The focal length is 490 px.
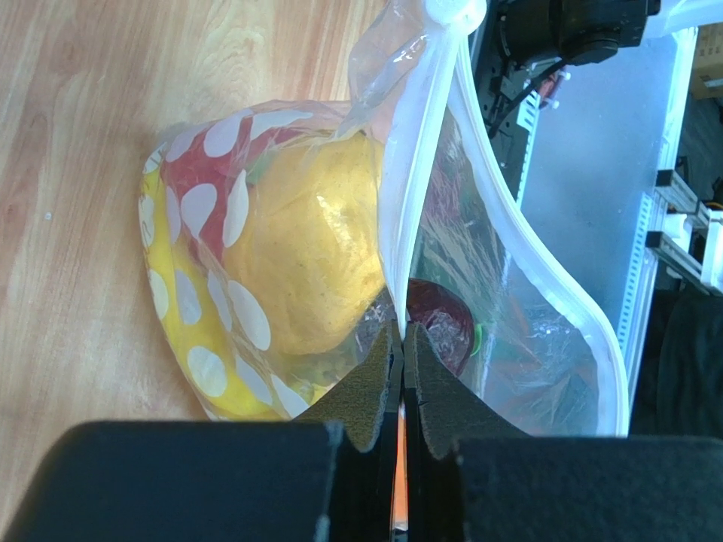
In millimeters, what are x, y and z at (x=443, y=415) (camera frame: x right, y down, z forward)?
(14, 24, 80)

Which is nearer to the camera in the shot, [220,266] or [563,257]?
[220,266]

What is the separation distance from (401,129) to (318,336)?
8.3cm

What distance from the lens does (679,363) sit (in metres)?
0.83

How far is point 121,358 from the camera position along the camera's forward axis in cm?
30.4

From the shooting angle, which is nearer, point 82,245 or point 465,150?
point 465,150

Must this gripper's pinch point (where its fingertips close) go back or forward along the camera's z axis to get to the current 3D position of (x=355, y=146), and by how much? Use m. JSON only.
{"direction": "forward", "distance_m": 0.019}

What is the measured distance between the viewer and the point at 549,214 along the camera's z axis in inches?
23.10

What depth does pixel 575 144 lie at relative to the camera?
24.15 inches

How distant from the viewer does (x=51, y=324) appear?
28.1 cm

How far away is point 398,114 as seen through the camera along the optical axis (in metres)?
0.14

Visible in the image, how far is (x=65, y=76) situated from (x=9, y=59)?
2.3cm

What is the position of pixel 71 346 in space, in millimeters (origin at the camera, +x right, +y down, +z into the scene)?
(-162, 43, 288)

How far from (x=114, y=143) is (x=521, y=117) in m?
0.41

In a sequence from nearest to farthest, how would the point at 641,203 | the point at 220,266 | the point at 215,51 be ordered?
the point at 220,266 < the point at 215,51 < the point at 641,203

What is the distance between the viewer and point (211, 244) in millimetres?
204

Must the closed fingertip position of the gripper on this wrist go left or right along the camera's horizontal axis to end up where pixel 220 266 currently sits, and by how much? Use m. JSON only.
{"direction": "left", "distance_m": 0.068}

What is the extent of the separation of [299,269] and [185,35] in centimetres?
21.6

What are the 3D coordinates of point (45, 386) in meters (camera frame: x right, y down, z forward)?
(-0.172, 0.063, 0.282)

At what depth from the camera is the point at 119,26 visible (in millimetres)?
288

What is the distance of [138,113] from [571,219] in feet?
1.72

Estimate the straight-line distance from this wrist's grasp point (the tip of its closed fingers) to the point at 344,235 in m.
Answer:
0.04

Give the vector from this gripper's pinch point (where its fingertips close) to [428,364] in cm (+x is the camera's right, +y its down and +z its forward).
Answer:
(0.2, 0.1, -4.0)

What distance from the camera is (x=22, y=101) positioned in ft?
0.87

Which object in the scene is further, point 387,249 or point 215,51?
point 215,51

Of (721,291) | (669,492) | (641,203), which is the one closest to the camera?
(669,492)

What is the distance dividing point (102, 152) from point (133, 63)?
5.5cm
